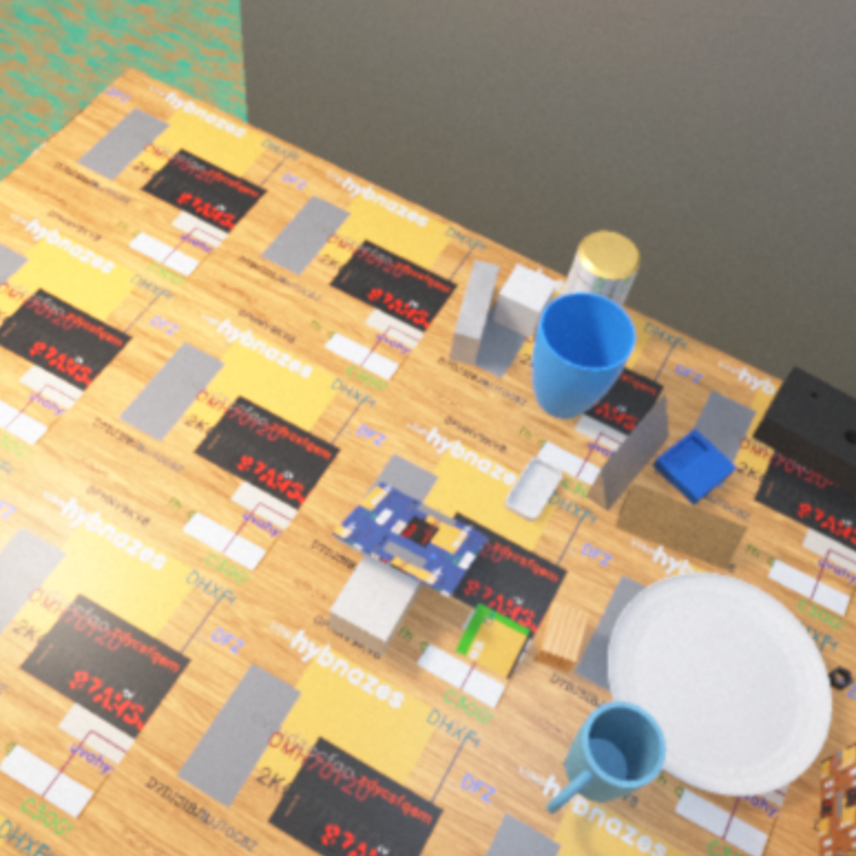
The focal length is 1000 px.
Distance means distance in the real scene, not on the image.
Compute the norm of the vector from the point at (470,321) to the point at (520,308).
0.07 m

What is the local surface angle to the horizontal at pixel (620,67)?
90 degrees

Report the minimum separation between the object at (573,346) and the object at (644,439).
0.05 m

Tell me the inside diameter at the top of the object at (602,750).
0.06 m

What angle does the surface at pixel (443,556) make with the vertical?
58 degrees

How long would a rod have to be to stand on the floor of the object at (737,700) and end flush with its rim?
0.01 m

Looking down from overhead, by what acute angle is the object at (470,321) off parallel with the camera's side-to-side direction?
77 degrees

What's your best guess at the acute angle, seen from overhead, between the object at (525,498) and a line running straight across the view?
59 degrees

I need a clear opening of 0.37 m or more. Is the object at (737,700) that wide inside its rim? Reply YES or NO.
NO

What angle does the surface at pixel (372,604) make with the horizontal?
0 degrees

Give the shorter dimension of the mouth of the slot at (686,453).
0.02 m

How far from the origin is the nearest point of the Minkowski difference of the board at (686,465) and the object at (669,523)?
0.03 m

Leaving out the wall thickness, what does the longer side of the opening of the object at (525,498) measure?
0.06 m

